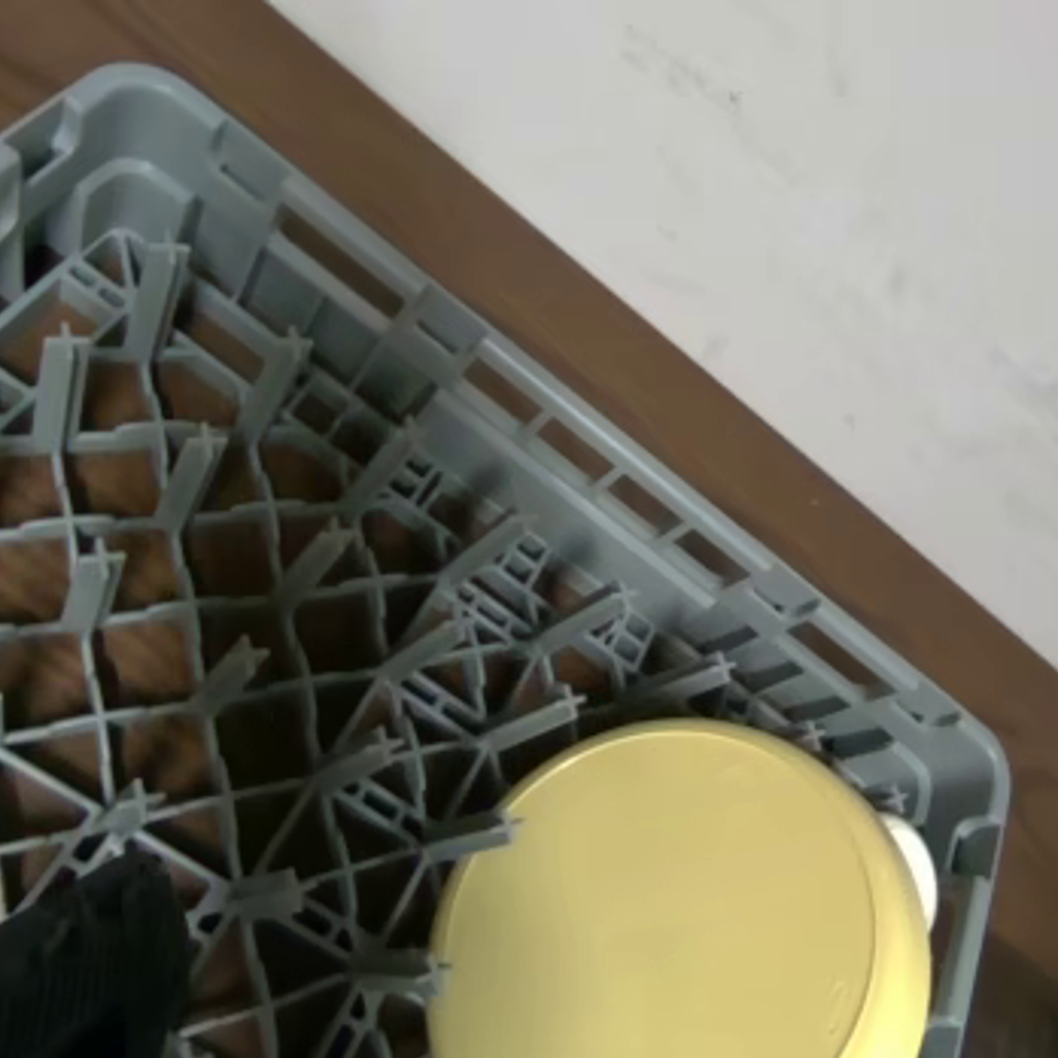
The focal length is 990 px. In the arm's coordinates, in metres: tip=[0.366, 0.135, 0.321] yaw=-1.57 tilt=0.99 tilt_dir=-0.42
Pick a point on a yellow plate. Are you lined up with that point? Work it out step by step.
Yellow plate: pixel (685, 953)
Spot straight below the gripper: (130, 951)
Offset right in the picture ~ 0.158 m
Offset up in the picture ~ 0.002 m
Picture right, in the arm's axes = (cos(yaw), sin(yaw)) = (cos(-1.57), sin(-1.57)) = (0.001, -1.000)
Picture up, in the arm's axes = (-sin(yaw), cos(yaw)) = (1.000, 0.001)
Move = offset right * picture right + offset up * picture up = 0.158 * (0.001, -1.000) + 0.002 * (1.000, 0.001) = (0.002, -0.158) m
Target = tip + move = (0.366, 0.135) + (0.002, -0.158) = (0.368, -0.023) m
Length of the move = sqrt(0.002**2 + (-0.158)**2) = 0.158 m
Lined up (within 0.02 m)? 0.158 >= 0.02, so no
